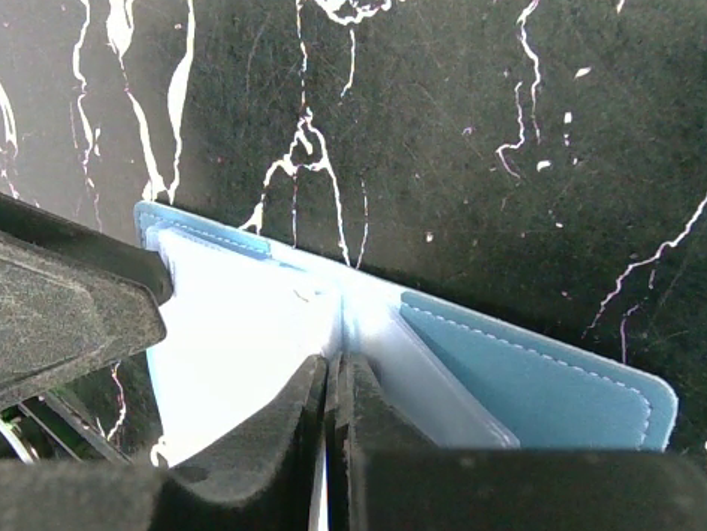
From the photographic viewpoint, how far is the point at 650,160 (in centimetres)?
9.6

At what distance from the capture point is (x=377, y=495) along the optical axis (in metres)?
0.032

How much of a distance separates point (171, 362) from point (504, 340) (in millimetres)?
121

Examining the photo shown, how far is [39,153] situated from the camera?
21.8cm

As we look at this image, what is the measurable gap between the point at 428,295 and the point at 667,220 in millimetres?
51

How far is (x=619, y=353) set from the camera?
109 mm

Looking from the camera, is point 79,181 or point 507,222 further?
point 79,181

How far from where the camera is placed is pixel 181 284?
17.4 cm

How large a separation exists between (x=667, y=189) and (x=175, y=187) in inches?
5.16

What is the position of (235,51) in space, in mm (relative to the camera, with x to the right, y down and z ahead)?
(-28, -51, 144)

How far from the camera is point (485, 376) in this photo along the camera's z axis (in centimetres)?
12.2

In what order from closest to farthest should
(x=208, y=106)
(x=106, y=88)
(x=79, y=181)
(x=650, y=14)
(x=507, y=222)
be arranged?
1. (x=650, y=14)
2. (x=507, y=222)
3. (x=208, y=106)
4. (x=106, y=88)
5. (x=79, y=181)

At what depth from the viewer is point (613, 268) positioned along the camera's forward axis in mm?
105

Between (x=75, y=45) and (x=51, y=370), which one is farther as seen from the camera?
(x=75, y=45)

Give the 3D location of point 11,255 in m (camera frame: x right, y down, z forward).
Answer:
(-0.067, -0.002, 0.115)

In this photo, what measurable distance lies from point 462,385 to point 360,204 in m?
0.046

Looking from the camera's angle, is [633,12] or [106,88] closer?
[633,12]

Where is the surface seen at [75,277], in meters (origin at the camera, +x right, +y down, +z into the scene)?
(-0.056, 0.003, 0.119)

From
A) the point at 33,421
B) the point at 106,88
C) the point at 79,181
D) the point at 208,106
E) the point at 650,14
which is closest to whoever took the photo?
the point at 650,14

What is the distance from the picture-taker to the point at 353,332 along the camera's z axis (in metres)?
0.141

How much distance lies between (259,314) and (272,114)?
5.2 cm

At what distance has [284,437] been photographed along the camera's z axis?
3.43 inches

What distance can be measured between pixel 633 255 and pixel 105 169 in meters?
0.162
